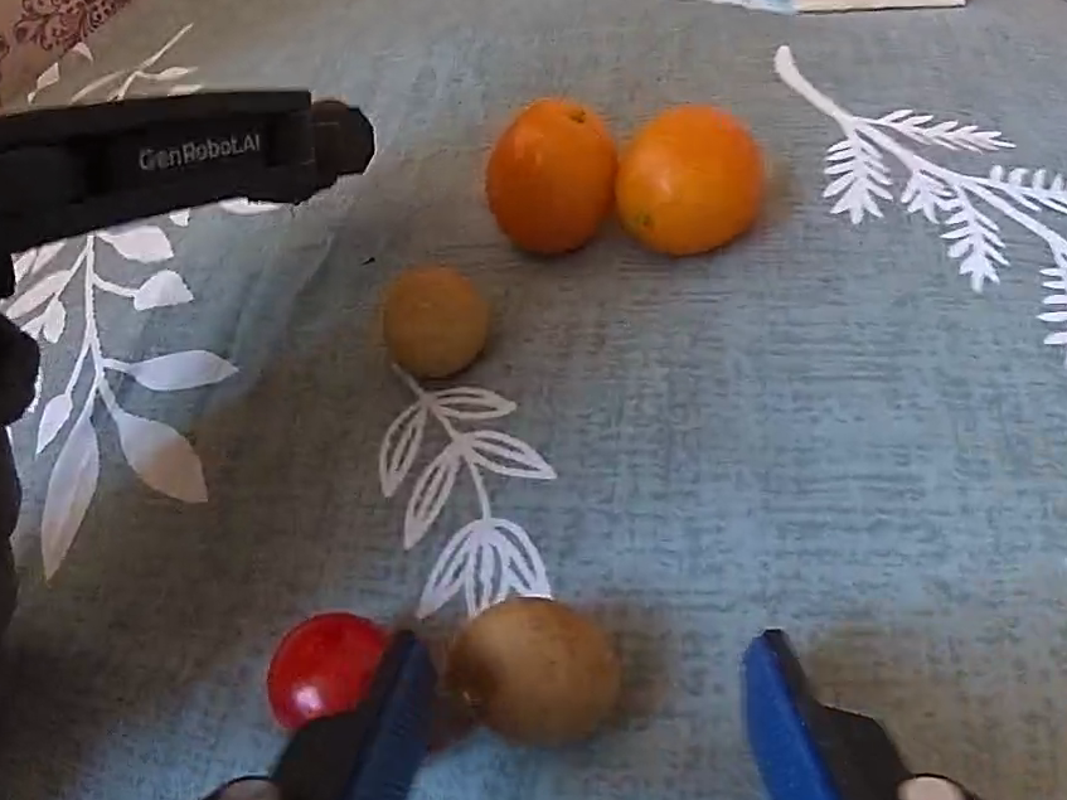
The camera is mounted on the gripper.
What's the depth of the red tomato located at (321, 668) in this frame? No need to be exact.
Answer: 12 cm from the camera.
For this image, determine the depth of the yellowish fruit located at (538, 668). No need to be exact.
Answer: That's 12 cm.
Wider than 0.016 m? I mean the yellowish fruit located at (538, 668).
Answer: yes
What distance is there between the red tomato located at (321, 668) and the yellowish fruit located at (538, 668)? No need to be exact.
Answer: 4 cm
